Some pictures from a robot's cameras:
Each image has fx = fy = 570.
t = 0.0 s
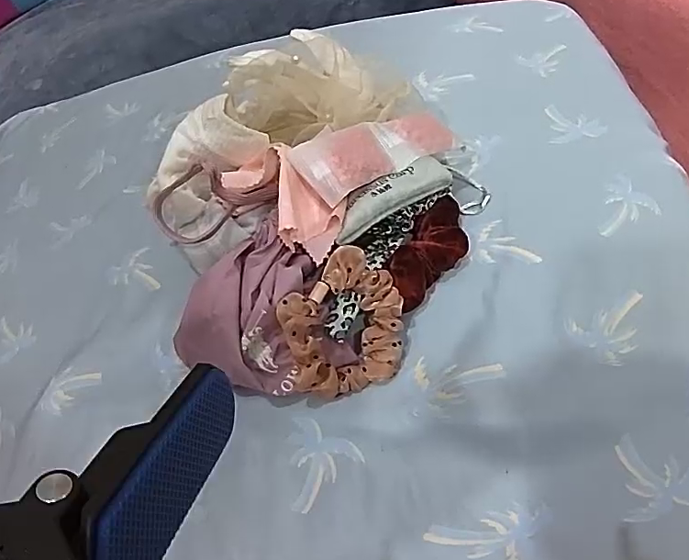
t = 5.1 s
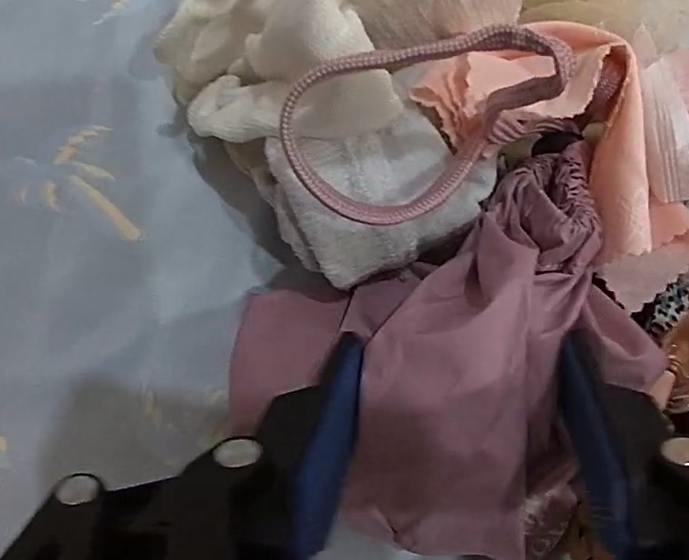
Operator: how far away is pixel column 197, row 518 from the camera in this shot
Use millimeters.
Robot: 72mm
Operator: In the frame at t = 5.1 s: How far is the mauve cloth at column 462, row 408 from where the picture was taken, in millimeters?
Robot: 103mm
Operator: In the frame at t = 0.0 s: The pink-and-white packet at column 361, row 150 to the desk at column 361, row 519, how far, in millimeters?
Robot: 194mm
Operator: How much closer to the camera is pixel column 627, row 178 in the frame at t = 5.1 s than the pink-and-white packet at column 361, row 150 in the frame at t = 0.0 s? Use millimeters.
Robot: 196mm
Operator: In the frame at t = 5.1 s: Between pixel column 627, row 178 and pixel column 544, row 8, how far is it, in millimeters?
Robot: 71mm
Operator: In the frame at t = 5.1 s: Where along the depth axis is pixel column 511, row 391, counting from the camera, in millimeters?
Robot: 104mm
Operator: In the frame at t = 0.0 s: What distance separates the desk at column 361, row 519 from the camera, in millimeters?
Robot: 259mm
